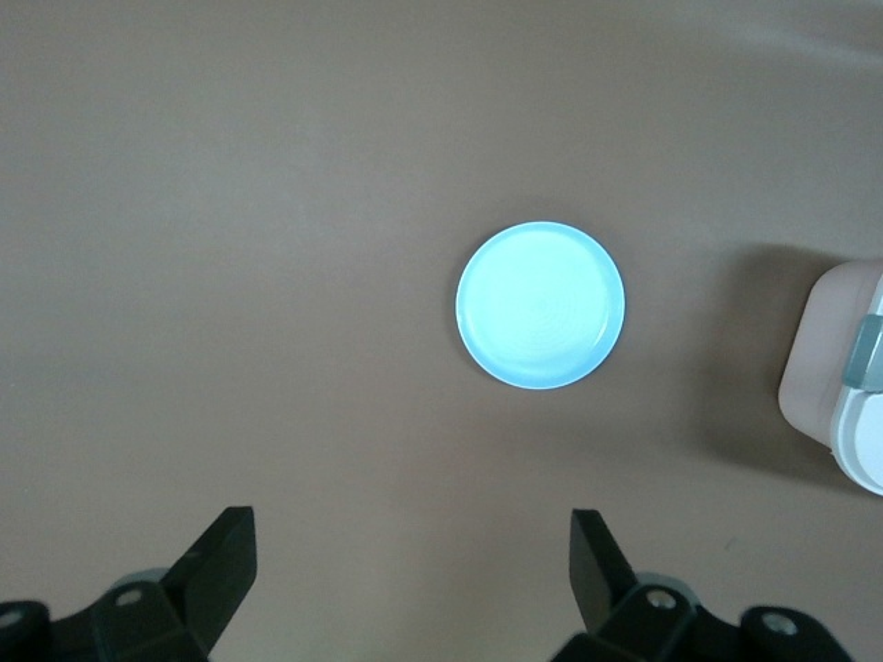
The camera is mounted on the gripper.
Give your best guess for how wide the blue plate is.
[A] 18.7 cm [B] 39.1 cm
[A] 18.7 cm
